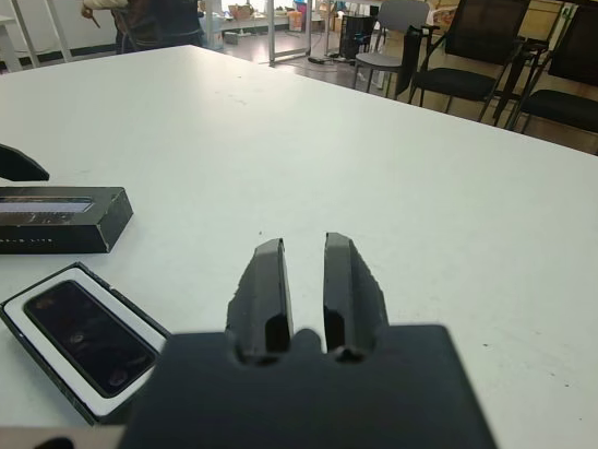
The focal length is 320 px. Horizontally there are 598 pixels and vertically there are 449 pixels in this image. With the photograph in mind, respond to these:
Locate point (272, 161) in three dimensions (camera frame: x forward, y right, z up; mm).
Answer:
(388, -31, 73)

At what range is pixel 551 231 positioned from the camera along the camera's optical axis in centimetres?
30.0

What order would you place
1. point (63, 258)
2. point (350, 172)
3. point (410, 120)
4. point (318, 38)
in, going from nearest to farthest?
point (63, 258)
point (350, 172)
point (410, 120)
point (318, 38)

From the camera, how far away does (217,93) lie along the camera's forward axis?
1.958 ft

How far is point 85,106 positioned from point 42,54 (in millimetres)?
3317

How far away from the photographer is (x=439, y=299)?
0.22 meters

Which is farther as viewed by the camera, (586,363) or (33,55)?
(33,55)

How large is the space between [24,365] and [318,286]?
0.17m

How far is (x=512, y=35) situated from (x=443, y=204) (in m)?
2.33

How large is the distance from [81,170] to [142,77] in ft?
1.28

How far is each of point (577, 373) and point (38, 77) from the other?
85.6 cm

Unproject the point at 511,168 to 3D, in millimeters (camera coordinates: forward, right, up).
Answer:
(408, 270, 71)

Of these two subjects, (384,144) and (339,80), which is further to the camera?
(339,80)

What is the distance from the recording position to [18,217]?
9.17 inches

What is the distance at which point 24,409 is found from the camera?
0.15 metres

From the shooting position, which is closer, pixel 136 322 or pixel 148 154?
pixel 136 322

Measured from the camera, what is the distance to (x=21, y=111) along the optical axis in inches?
18.60

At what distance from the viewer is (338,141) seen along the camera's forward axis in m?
0.45

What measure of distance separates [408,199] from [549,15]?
8.163 ft

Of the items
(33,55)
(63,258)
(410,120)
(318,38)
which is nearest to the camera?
(63,258)

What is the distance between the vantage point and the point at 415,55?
2.10m

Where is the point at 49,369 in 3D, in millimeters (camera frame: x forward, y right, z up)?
(149, -116, -68)

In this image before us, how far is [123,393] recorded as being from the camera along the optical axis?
0.464ft
